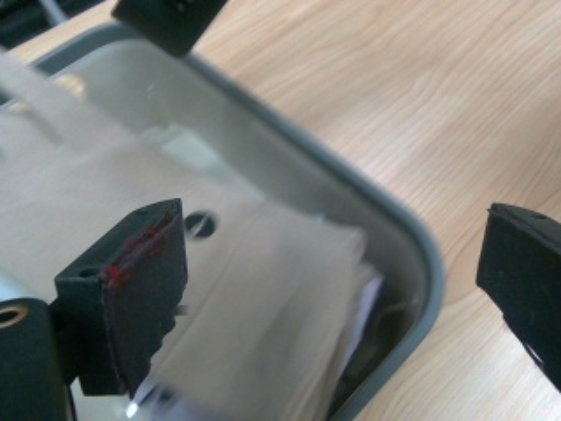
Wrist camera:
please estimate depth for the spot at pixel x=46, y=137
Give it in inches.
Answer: 7.0 inches, roughly.
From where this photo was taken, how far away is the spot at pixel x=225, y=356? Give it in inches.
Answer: It's roughly 5.6 inches from the lens.
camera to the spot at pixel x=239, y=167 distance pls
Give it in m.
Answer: The spot at pixel x=239, y=167 sits about 0.269 metres away.
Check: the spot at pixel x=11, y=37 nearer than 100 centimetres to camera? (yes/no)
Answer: no
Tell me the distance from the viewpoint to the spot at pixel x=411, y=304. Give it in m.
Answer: Roughly 0.165 metres.
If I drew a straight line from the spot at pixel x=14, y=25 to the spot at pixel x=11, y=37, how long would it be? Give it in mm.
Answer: 55 millimetres
